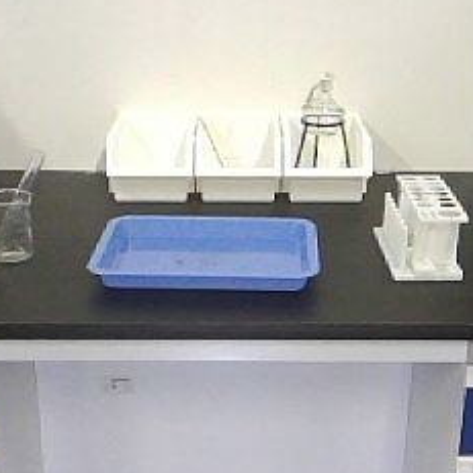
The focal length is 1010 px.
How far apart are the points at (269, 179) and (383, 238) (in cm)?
31.0
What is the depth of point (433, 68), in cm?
190.4
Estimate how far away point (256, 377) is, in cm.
175.6
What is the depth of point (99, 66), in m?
1.91
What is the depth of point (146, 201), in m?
1.79
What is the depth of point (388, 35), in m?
1.87
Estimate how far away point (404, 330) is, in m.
1.32
